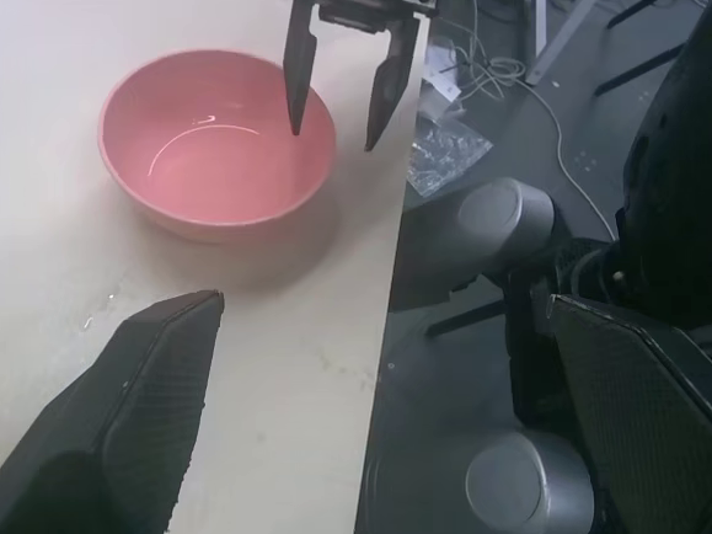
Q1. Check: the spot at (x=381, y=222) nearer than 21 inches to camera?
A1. Yes

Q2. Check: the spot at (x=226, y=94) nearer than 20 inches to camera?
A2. Yes

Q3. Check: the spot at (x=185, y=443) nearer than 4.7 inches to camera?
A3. Yes

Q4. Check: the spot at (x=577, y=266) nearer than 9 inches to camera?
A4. No

